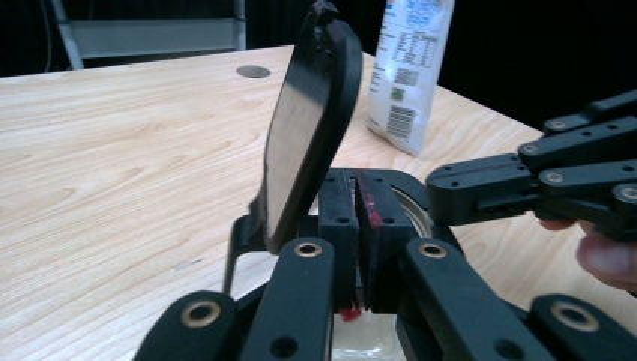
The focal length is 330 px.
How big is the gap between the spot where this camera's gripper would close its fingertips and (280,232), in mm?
29

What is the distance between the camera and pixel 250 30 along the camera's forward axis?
1691mm

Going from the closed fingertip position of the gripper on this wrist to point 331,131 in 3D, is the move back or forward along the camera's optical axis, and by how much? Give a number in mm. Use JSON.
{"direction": "back", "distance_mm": 38}

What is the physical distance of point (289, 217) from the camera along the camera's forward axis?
0.292 feet

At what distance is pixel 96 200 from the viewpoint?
24.3 centimetres

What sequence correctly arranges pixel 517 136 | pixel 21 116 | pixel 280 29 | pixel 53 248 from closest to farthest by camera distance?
pixel 53 248 → pixel 21 116 → pixel 517 136 → pixel 280 29

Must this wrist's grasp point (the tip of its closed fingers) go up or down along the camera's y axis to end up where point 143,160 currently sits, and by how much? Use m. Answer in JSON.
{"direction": "up", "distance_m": 0.026}

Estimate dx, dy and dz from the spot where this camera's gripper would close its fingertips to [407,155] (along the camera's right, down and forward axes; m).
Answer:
(0.086, -0.034, 0.237)

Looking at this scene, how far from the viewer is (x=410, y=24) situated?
30.1 centimetres

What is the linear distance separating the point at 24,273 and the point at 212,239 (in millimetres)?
107

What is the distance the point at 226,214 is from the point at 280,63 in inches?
13.36

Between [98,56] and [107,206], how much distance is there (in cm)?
149.0

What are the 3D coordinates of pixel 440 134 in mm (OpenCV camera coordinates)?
(150, -57, 401)

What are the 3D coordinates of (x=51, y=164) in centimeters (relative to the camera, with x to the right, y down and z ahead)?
(-22.0, -1.3, 26.6)

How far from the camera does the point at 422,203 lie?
16.0cm

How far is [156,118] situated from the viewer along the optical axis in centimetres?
34.4

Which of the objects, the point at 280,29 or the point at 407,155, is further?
the point at 280,29

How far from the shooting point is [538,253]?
25.9cm

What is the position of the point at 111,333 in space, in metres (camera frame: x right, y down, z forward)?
(-0.110, 0.081, 0.172)

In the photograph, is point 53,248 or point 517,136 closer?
point 53,248

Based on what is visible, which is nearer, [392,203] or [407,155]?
[392,203]

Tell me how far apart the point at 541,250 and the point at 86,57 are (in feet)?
5.560

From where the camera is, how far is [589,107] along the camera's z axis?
14.5cm

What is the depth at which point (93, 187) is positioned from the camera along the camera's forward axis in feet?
0.830

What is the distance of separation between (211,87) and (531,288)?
1.297 feet

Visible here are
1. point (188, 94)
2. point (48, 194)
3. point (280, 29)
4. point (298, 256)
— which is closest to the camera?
point (298, 256)

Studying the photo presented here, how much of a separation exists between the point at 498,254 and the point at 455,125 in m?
0.221
